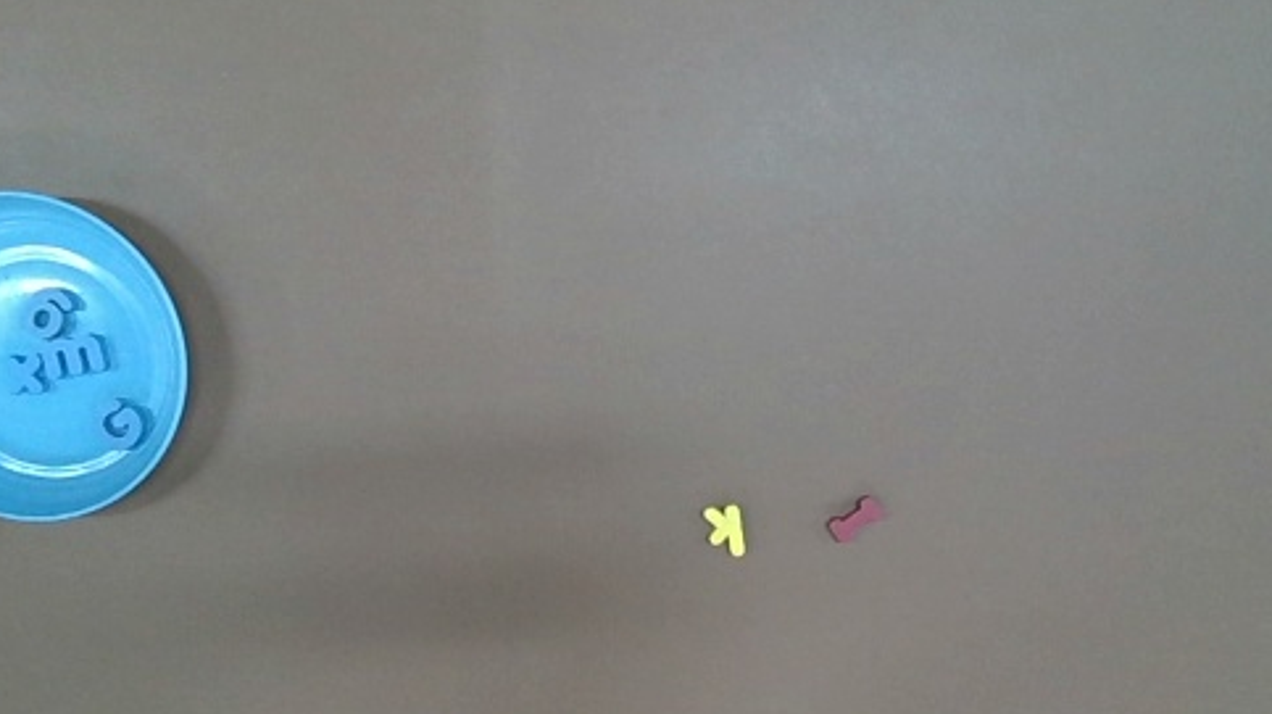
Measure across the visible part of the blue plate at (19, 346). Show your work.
Actual size ~ 19.6 cm
Opposite edges: (21, 193), (21, 517)
Size in the image = 517 - 193 = 324 px
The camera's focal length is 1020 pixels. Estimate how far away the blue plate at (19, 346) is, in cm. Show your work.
Depth = focal length * actual size / size in the image = 1020 * 19.6 / 324 = 61.7 cm
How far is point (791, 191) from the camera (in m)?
0.61
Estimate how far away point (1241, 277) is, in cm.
62.2
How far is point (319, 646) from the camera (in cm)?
66.4
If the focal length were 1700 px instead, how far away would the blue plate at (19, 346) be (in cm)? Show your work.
Depth = focal length * actual size / size in the image = 1700 * 19.6 / 324 = 102.8 cm
